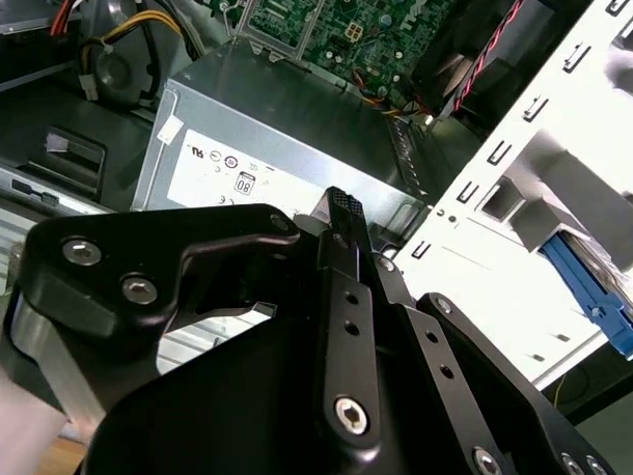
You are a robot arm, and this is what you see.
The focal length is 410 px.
Q: What's the z-distance of the point at 22,440 from the camera in cm?
A: 38.1
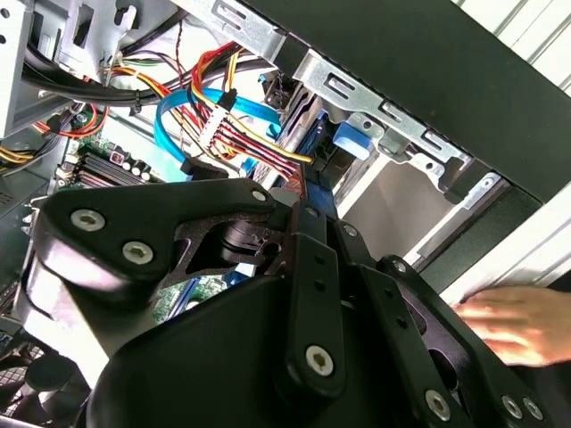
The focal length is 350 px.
Q: What's the z-distance of the point at 133,234 from the camera in cm?
A: 7.4
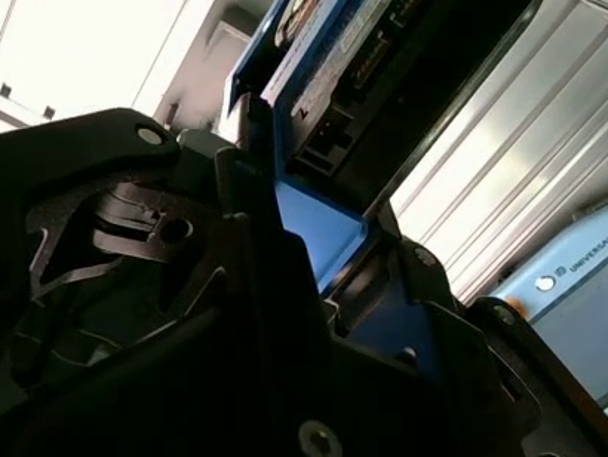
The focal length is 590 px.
Q: What's the z-distance of the point at 341,86 from the camera in cm?
A: 13.2
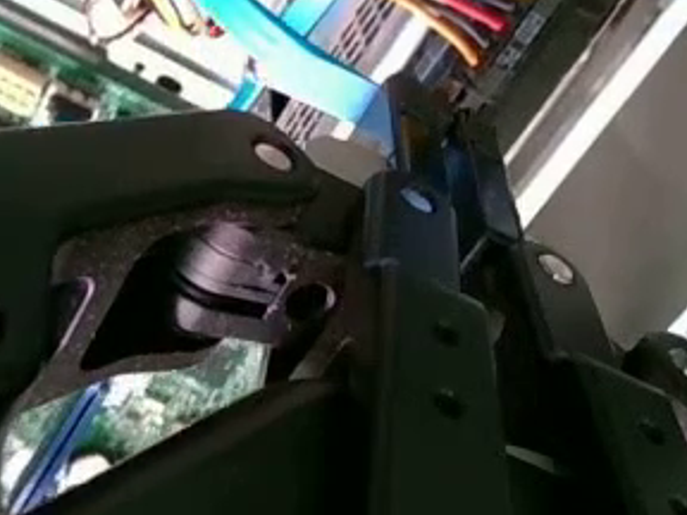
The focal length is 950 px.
Q: What's the z-distance of the point at 480,75 from the camera in cm?
A: 16.4
